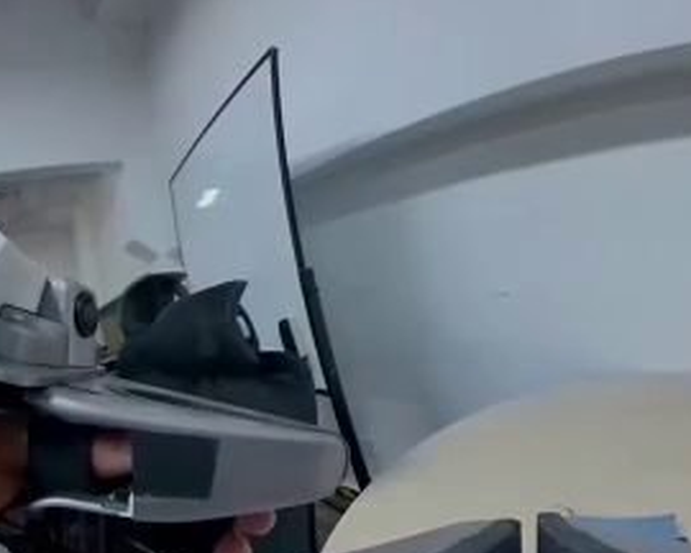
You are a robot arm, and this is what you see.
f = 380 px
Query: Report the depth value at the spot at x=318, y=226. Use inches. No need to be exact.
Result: around 66 in
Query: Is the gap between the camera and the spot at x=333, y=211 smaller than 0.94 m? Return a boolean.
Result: false
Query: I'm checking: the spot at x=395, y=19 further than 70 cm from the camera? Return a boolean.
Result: true
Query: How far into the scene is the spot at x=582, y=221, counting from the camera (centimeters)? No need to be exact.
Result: around 85 cm
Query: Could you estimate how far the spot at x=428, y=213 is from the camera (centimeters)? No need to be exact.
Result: around 124 cm
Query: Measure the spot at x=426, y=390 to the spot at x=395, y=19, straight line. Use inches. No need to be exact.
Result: around 48 in
